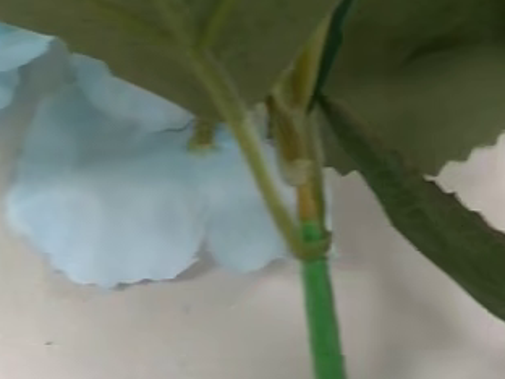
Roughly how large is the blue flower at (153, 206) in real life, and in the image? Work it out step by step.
Actual size ≈ 5.2 cm
Edges: (27, 140), (265, 265)
Apparent size = √((265 - 27)² + (265 - 140)²) = 269 px
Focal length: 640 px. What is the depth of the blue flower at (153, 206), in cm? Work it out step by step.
Depth = focal length × actual size / apparent size = 640 × 5.2 / 269 = 12.4 cm
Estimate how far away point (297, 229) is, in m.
0.12
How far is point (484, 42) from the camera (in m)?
0.13
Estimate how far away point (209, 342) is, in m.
0.12
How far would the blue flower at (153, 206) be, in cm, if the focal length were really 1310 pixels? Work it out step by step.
Depth = focal length × actual size / apparent size = 1310 × 5.2 / 269 = 25.3 cm
